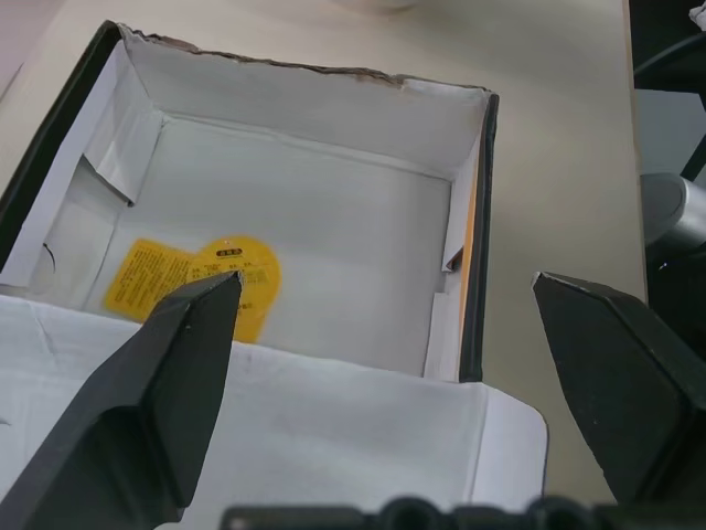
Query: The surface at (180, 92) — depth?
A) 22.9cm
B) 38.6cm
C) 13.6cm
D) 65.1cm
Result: A)
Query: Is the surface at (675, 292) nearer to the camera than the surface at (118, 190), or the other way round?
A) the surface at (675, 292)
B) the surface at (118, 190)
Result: B)
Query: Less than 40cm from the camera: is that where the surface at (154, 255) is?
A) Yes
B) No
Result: A)
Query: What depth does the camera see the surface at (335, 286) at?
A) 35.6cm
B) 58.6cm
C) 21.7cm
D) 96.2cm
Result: C)
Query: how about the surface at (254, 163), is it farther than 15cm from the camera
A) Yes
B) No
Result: A)
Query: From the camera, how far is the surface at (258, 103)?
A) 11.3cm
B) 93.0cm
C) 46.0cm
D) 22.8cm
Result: D)
